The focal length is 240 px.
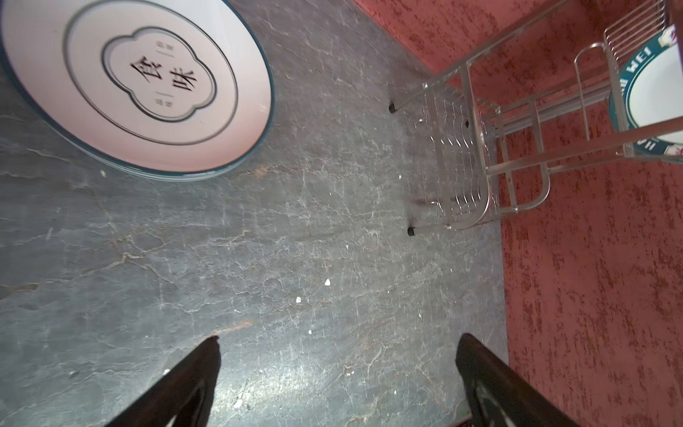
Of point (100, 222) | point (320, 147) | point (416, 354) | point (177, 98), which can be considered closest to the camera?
point (100, 222)

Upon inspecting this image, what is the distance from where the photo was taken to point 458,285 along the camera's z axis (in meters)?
0.544

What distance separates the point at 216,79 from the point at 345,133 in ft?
0.651

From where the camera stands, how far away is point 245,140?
0.844ft

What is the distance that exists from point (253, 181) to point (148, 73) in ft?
0.445

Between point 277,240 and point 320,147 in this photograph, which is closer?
point 277,240

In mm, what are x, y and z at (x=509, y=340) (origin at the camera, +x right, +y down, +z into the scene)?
(507, 357, 711)

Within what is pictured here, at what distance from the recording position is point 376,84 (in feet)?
1.504

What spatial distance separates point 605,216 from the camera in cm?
59.6

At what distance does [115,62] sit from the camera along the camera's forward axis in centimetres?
21.4

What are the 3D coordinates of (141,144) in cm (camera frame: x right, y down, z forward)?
(-17.6, -5.6, 21.3)

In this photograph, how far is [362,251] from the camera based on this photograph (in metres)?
0.387

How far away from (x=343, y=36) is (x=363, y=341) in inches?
18.80

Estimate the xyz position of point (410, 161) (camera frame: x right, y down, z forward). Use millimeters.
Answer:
(146, -97, 492)

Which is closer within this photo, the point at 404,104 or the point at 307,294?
the point at 307,294

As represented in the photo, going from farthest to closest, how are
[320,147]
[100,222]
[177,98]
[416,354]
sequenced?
[416,354], [320,147], [177,98], [100,222]

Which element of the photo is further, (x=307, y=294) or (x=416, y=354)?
(x=416, y=354)

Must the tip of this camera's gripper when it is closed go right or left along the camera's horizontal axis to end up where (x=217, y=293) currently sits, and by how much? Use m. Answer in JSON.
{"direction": "left", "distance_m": 0.131}

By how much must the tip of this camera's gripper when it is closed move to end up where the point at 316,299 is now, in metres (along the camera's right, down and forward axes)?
(-0.031, 0.062, 0.233)

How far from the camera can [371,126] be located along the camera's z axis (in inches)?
17.16

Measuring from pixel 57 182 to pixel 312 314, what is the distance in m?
0.281

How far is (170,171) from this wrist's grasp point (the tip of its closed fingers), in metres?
0.212

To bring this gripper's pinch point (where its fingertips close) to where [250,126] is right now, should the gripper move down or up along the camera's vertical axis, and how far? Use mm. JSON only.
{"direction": "up", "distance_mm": 138}

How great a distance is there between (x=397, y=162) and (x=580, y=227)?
564 mm

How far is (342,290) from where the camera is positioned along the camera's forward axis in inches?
14.00

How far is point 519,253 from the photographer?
730 millimetres

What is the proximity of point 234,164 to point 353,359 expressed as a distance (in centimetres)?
29.7
